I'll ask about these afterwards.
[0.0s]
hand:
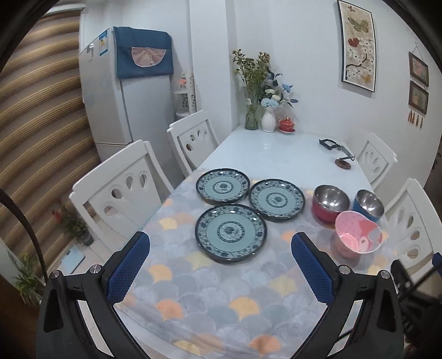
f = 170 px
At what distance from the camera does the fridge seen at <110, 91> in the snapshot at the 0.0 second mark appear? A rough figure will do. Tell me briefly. Somewhere near 75 cm.
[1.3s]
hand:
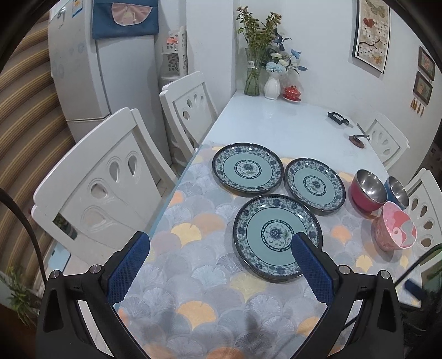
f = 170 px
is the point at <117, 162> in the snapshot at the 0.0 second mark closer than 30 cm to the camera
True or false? False.
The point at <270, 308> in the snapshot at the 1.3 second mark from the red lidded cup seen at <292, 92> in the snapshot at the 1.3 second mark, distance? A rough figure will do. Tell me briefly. Best guess: 98 cm.
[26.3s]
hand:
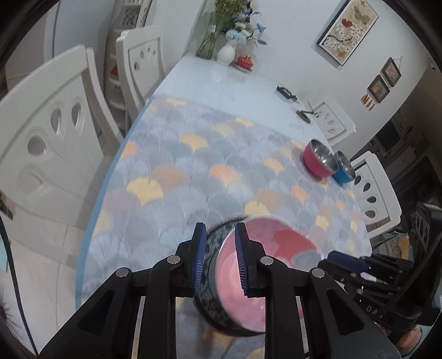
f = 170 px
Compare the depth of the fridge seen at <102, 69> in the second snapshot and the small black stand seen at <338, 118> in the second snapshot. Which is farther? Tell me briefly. The small black stand.
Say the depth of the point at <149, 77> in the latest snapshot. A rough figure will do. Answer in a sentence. Its depth is about 53 cm.
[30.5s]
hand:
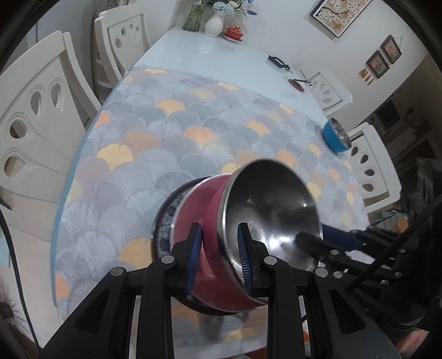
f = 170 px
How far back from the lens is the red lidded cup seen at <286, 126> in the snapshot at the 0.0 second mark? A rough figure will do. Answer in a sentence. It's about 97 cm away.
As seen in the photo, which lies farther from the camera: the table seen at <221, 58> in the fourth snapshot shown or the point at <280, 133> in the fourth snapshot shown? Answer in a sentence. My answer is the table seen at <221, 58> in the fourth snapshot shown.
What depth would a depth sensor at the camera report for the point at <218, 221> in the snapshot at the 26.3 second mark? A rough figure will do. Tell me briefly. Depth: 25 cm.
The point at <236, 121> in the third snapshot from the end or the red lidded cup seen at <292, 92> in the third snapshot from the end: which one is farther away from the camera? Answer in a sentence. That's the red lidded cup seen at <292, 92> in the third snapshot from the end.
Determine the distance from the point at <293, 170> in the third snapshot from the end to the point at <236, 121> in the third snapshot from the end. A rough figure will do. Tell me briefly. Around 33 cm, point to point.
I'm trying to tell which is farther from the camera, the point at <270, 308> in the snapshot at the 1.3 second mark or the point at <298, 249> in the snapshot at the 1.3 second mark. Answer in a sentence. The point at <270, 308> in the snapshot at the 1.3 second mark sits farther back.
